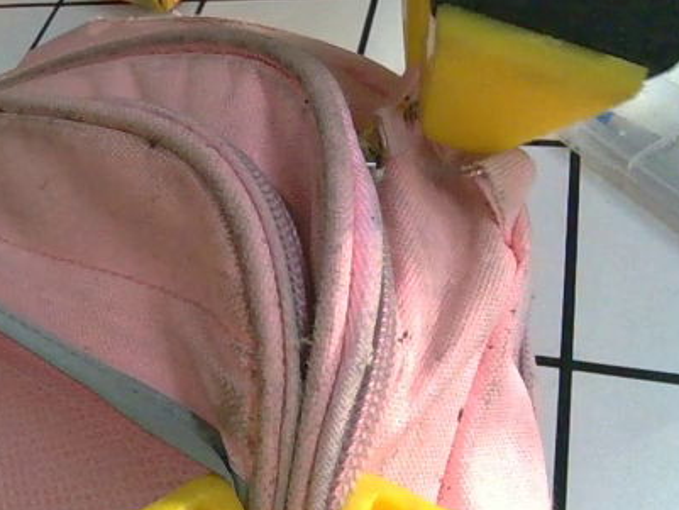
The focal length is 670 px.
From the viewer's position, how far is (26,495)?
14.6 centimetres

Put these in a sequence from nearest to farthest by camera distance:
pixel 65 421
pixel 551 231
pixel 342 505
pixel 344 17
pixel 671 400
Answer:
pixel 342 505 < pixel 65 421 < pixel 671 400 < pixel 551 231 < pixel 344 17

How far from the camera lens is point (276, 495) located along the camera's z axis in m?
0.078

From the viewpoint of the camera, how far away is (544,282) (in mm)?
257

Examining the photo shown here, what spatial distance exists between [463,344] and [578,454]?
0.140 m

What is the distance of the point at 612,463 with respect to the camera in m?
0.219

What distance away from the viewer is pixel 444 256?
11.0cm

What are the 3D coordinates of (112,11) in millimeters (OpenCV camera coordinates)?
(-136, -146, 391)

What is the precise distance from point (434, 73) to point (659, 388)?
169 mm

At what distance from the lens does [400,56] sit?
13.22 inches

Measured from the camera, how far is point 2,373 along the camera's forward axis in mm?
164

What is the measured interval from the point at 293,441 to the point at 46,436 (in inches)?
3.86

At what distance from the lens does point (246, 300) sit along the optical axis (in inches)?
3.65

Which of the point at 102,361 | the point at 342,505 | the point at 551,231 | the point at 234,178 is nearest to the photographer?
the point at 342,505

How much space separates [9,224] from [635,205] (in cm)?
22.5

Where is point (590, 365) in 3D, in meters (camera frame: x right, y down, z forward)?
(0.084, 0.038, 0.238)

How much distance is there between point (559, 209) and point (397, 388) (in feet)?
0.665

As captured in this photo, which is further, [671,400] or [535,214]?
[535,214]

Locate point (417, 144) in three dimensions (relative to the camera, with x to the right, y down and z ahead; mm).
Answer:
(13, -19, 121)

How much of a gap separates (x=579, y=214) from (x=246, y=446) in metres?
0.219

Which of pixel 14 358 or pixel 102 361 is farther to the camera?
pixel 14 358

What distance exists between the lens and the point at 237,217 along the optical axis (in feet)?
0.329
